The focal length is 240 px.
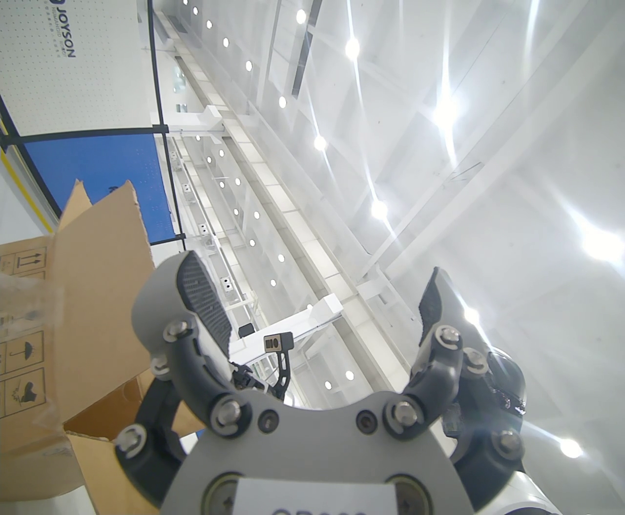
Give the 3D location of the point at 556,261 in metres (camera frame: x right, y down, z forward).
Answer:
(2.233, 0.044, 2.053)

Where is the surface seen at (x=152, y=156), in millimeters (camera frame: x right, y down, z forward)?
(-1480, -896, 2010)

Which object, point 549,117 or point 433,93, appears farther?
point 433,93

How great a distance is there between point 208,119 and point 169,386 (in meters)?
7.080

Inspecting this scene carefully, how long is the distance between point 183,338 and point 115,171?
2.691m

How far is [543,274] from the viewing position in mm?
2171

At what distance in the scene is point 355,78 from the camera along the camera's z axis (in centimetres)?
307.1

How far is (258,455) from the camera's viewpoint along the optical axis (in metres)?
0.052

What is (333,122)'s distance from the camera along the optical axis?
364.9cm

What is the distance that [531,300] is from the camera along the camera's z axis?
2317 mm

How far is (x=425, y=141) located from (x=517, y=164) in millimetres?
996

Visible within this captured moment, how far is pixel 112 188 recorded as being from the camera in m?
2.062

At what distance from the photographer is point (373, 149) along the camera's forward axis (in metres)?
3.235

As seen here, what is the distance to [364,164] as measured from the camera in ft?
11.255

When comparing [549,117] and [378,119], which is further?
[378,119]

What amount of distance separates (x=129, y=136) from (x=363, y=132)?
2.735 meters

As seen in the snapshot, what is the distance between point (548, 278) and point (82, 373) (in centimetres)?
313.4

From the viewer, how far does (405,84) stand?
8.582ft

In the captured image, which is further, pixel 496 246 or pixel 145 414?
pixel 496 246

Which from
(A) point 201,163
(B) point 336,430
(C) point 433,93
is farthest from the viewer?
(A) point 201,163

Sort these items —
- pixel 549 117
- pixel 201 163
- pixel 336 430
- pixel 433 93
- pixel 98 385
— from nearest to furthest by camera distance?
pixel 336 430
pixel 98 385
pixel 549 117
pixel 433 93
pixel 201 163

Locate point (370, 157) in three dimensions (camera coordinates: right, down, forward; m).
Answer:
(0.738, -1.427, 3.313)
